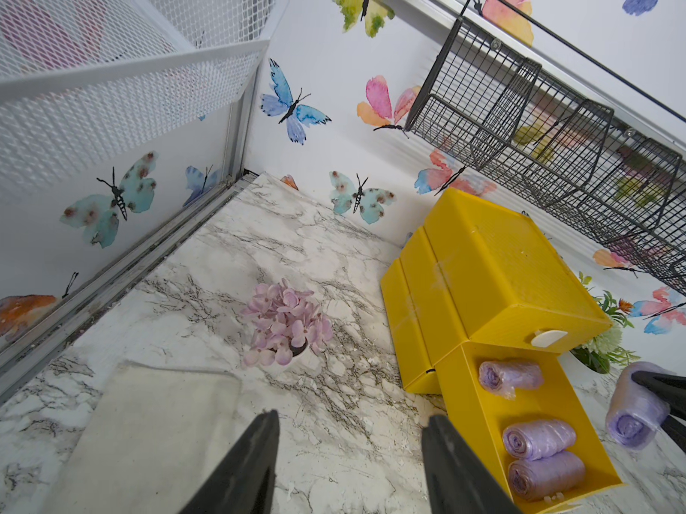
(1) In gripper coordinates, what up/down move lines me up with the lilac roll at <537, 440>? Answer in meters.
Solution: The up/down move of the end effector in its own frame that lines it up with the lilac roll at <537, 440> is 0.242 m down.
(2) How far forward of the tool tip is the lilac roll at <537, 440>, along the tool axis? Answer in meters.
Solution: Roughly 0.152 m.
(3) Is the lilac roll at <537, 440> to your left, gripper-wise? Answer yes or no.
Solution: no
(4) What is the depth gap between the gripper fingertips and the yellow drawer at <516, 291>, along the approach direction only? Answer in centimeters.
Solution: 20.1 cm along the approach axis.
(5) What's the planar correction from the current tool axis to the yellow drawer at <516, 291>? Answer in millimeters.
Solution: It's 182 mm to the right and 79 mm down.
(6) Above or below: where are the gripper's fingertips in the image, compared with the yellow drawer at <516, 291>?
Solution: The gripper's fingertips appear below the yellow drawer at <516, 291> in the image.
